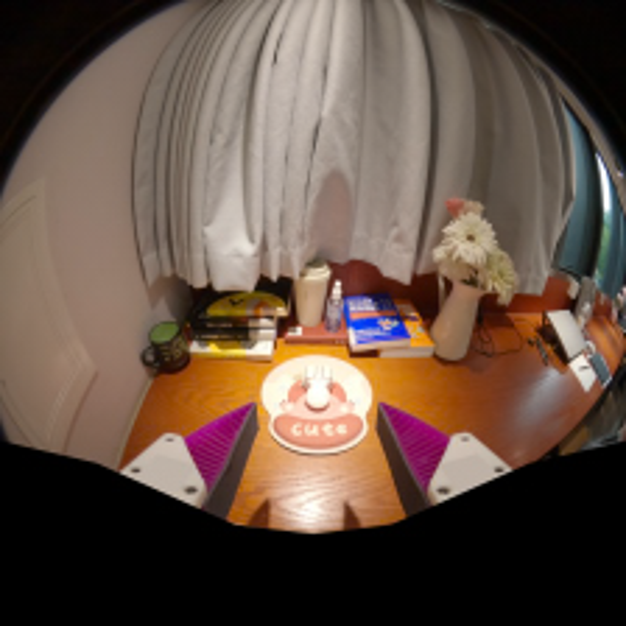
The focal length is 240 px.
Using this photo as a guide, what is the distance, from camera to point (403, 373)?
0.54 metres

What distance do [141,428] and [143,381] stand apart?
0.398ft

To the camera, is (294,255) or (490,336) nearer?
(294,255)

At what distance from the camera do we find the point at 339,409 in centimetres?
45.6

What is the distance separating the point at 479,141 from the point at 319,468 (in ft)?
2.90

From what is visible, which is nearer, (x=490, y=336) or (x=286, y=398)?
(x=286, y=398)

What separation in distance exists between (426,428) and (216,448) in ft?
0.35

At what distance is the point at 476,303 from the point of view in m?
0.50

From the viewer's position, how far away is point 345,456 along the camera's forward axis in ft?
1.23

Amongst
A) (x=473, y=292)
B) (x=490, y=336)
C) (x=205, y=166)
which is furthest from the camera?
(x=490, y=336)

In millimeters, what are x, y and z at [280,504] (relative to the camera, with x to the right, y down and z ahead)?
(-52, 308, 296)

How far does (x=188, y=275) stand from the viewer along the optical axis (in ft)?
1.50

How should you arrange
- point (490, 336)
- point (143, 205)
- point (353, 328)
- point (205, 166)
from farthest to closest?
1. point (490, 336)
2. point (353, 328)
3. point (143, 205)
4. point (205, 166)

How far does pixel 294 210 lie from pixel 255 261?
4.67 inches

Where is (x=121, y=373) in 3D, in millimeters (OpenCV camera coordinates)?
(-392, 125, 370)

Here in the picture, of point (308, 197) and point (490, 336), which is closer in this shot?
point (308, 197)

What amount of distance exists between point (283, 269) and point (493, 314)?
0.82 m

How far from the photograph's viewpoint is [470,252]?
374 mm

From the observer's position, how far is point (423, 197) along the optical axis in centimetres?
42.0

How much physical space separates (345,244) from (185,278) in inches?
14.86

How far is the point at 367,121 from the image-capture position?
44.3cm

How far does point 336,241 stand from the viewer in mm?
561

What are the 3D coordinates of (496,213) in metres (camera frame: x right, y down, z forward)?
(0.534, -0.288, 0.516)
